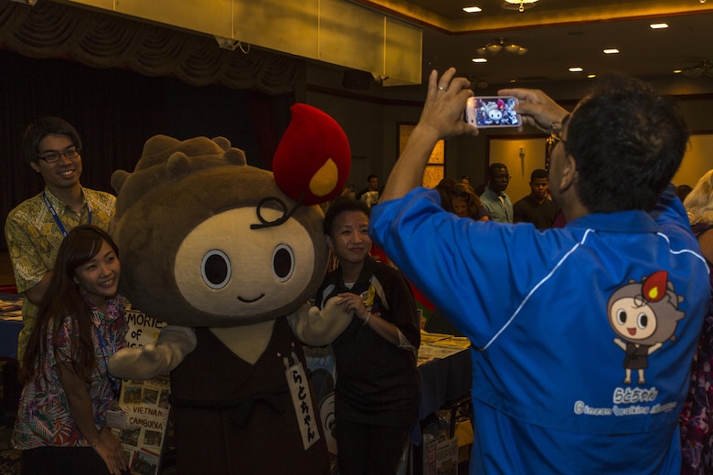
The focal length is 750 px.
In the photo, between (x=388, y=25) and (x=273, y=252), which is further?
(x=388, y=25)

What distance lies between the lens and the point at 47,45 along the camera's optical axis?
580cm

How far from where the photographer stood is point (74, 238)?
2.23 metres

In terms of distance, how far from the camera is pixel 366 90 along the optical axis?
1373cm

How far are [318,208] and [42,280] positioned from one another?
1091 mm

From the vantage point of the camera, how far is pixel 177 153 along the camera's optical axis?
7.16 ft

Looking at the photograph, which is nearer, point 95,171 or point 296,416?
point 296,416

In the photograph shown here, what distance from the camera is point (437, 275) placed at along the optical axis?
1.21 metres

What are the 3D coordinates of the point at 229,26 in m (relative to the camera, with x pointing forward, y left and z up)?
(5.77, 0.98, 1.63)

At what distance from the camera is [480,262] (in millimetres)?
1186

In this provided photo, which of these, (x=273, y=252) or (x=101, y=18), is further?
(x=101, y=18)

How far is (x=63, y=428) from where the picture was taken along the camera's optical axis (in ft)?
7.35

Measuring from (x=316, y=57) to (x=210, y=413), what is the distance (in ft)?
16.3

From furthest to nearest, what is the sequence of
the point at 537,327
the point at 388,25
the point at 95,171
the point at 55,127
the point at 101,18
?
1. the point at 95,171
2. the point at 388,25
3. the point at 101,18
4. the point at 55,127
5. the point at 537,327

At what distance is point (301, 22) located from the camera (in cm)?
648

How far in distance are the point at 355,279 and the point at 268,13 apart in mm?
4005

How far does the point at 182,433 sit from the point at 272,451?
270mm

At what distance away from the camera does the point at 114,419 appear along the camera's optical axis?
2.37m

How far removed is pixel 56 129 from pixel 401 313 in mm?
1458

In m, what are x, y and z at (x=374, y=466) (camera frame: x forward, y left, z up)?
(2.63, -0.06, -0.81)

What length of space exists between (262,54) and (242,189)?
19.6ft

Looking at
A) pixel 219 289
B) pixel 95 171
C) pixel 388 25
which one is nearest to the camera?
pixel 219 289

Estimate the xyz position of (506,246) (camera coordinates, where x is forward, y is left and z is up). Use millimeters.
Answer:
(1183, -238, -14)
